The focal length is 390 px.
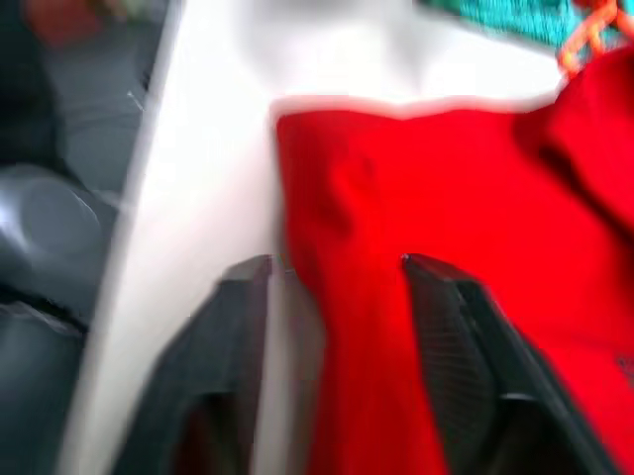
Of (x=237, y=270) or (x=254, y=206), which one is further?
(x=254, y=206)

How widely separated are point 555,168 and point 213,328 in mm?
181

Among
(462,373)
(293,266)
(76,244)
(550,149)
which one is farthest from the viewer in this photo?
(76,244)

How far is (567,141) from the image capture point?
7.02 inches

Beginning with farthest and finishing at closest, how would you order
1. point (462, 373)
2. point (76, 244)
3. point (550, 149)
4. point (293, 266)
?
point (76, 244) → point (550, 149) → point (293, 266) → point (462, 373)

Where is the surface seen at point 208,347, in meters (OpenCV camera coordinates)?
(-0.018, 0.019, 0.064)

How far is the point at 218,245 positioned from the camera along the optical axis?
149mm

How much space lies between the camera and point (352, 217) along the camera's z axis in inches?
5.09

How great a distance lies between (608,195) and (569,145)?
0.092ft

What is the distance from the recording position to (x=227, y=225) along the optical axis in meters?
0.155

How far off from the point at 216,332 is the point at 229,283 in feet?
0.043

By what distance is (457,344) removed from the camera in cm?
6.8

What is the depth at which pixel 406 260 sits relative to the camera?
0.314 feet

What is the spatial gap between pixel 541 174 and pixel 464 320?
14.4 cm

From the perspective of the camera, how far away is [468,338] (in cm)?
6.6

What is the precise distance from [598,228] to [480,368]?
15.1 cm

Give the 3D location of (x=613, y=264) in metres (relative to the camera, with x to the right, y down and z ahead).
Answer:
(0.128, 0.012, 0.166)

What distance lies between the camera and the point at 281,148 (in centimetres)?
16.9

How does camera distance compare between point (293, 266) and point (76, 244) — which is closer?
point (293, 266)

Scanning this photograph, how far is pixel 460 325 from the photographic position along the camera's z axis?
68 mm

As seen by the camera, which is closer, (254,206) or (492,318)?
(492,318)

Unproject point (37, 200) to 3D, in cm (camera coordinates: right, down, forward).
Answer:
(-22.2, -2.8, 30.4)
